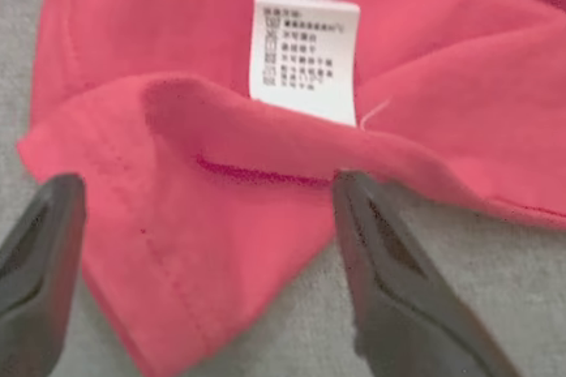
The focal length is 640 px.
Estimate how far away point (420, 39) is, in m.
0.180
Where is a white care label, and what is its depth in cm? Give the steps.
Position in the image: (303, 22)
Edges: (252, 49), (352, 57)
Apparent span = sqrt((352 - 252)^2 + (57 - 49)^2) = 100 px
Real span ≈ 2.5 cm
Distance from the camera = focal length * real span / apparent span = 640 * 2.5 / 100 = 16.0 cm
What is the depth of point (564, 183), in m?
0.164
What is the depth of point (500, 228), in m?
0.163
